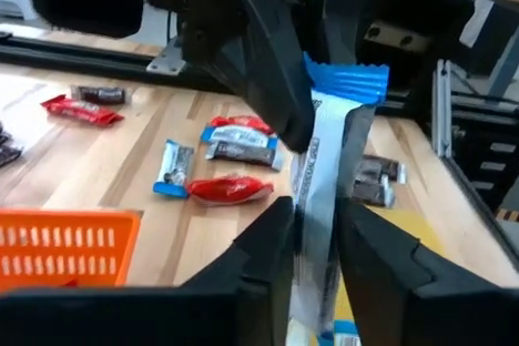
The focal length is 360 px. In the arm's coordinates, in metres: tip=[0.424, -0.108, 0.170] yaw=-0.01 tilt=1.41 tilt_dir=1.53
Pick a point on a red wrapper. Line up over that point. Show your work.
Red wrapper: at (62, 107)
Where the gripper would land: (316, 212)
Offset right in the image: about -0.263 m
Offset up in the image: about 0.328 m
Image right, in the arm's axes = (cos(yaw), sin(yaw)) = (cos(-0.01), sin(-0.01)) = (1.000, -0.010)
Image up, in the arm's axes = (-sin(yaw), cos(yaw)) = (0.010, 1.000)
Move = offset right * image right + offset up * image up = -0.263 * (1.000, -0.010) + 0.328 * (0.010, 1.000) = (-0.260, 0.331) m
Target = tip + move = (0.424, -0.108) + (-0.260, 0.331) = (0.164, 0.223) m
Length of the move = sqrt((-0.260)^2 + 0.331^2) = 0.421 m
Lined up before moving (within 0.02 m)? 0.421 >= 0.02, so no
